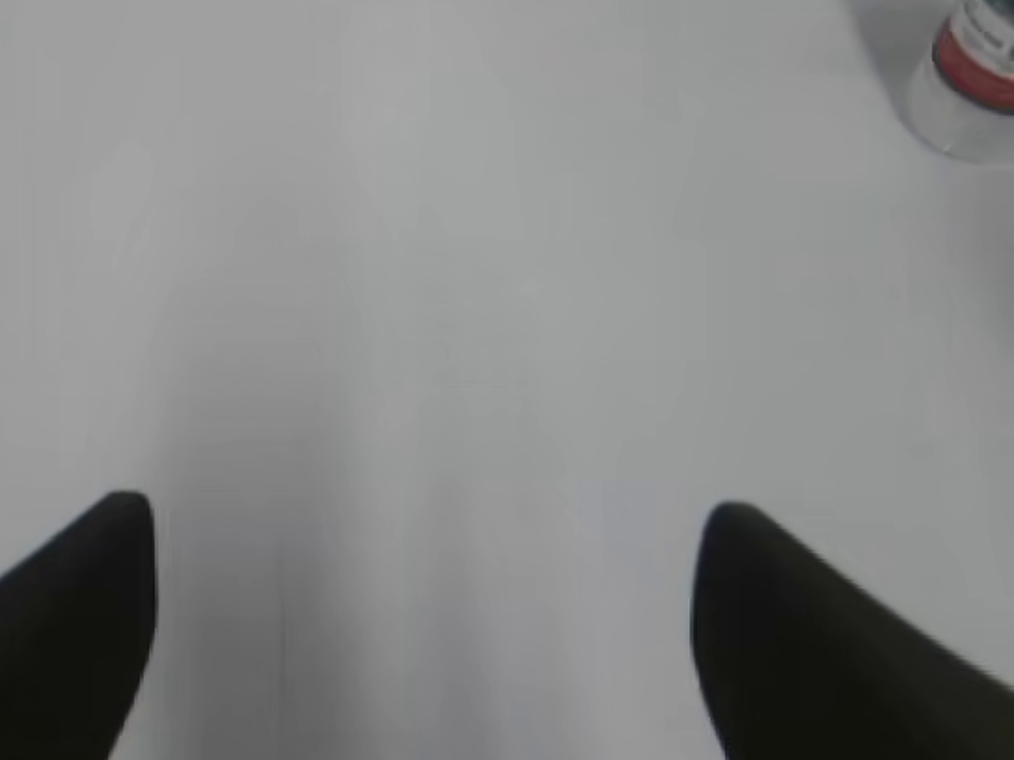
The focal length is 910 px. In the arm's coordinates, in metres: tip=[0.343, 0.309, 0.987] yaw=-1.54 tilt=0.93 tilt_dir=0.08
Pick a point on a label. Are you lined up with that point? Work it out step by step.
Label: at (973, 45)
Going straight down, the gripper lands at: (463, 734)
Gap right in the image ~ 0.169 m
Gap up in the image ~ 0.198 m
Image right, in the arm's axes = (cos(yaw), sin(yaw)) = (cos(-1.54), sin(-1.54)) = (0.031, -1.000)
Image up, in the arm's axes = (-sin(yaw), cos(yaw)) = (1.000, 0.031)
Move = gap right * image right + gap up * image up = 0.169 * (0.031, -1.000) + 0.198 * (1.000, 0.031) = (0.203, -0.163) m
New position = tip + move = (0.343, 0.309) + (0.203, -0.163) = (0.546, 0.146) m
Length of the move = sqrt(0.203**2 + (-0.163)**2) = 0.260 m
Lined up (within 0.02 m)? 0.260 >= 0.02, so no
